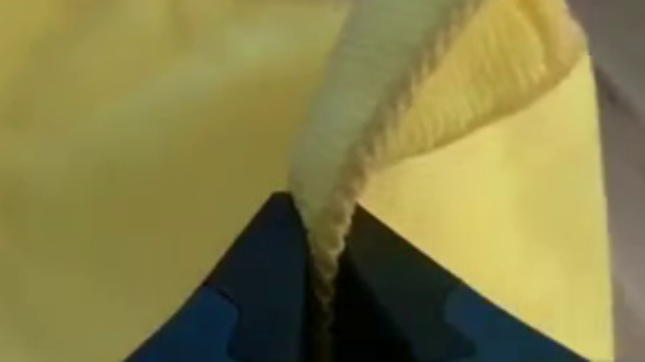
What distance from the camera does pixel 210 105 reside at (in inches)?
8.98

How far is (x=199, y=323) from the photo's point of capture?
0.221 ft

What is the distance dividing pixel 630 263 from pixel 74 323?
0.566ft

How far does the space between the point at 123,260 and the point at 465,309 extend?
16.7 cm

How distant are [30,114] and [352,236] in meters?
0.170

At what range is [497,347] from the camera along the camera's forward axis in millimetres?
66

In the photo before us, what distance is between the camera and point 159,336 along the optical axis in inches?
2.55

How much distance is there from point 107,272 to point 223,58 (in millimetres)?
77

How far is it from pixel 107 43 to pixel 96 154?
38 mm

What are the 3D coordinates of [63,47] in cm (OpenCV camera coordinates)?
(-8.7, -4.4, 23.0)

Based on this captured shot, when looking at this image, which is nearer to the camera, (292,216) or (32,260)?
(292,216)

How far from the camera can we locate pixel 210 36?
234mm

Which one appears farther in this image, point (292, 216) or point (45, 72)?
point (45, 72)

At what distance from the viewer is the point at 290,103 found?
229mm

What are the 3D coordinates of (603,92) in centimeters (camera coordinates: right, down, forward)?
(9.1, -3.0, 24.4)

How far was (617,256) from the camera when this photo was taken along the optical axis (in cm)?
23.8

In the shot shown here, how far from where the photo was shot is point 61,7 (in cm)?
23.2

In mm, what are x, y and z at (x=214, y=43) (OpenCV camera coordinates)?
(-36, -46, 234)

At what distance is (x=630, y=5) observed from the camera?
249 mm
